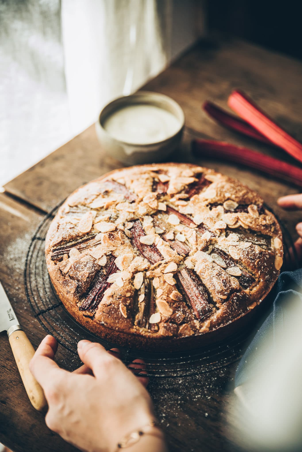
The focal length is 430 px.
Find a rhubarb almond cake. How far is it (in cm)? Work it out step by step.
Location: (163, 255)
Edges: (47, 259), (282, 251)
Apparent size = sqrt((282 - 47)^2 + (259 - 251)^2) = 235 px
Physical size ≈ 24.8 cm
Depth = focal length * physical size / apparent size = 430 * 24.8 / 235 = 45.4 cm
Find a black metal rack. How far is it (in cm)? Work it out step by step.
Location: (76, 332)
Edges: (26, 287), (237, 359)
Apparent size = sqrt((237 - 26)^2 + (359 - 287)^2) = 223 px
Physical size ≈ 23.2 cm
Depth = focal length * physical size / apparent size = 430 * 23.2 / 223 = 44.7 cm
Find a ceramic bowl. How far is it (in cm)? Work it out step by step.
Location: (137, 148)
Edges: (101, 145), (183, 114)
Apparent size = sqrt((183 - 101)^2 + (145 - 114)^2) = 88 px
Physical size ≈ 11.9 cm
Depth = focal length * physical size / apparent size = 430 * 11.9 / 88 = 58.1 cm
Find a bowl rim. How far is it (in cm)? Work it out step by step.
Location: (151, 96)
Edges: (96, 121), (184, 114)
Apparent size = sqrt((184 - 96)^2 + (121 - 114)^2) = 88 px
Physical size ≈ 12.6 cm
Depth = focal length * physical size / apparent size = 430 * 12.6 / 88 = 61.6 cm
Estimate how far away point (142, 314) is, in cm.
41.2
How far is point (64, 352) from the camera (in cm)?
43.8
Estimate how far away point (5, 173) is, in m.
0.743
